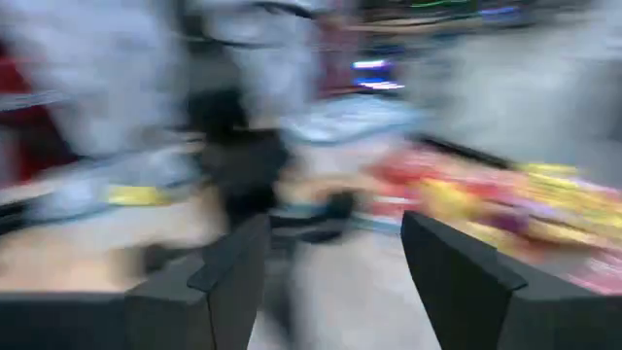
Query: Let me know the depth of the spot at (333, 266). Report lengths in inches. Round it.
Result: 14 in.
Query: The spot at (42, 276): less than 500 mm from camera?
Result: Yes.
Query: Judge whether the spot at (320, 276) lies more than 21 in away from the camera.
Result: No.
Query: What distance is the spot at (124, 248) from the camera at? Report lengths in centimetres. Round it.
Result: 40 cm.
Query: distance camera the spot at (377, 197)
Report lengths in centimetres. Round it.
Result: 45 cm.
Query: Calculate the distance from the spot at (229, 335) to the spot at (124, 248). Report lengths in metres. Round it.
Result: 0.40 m.
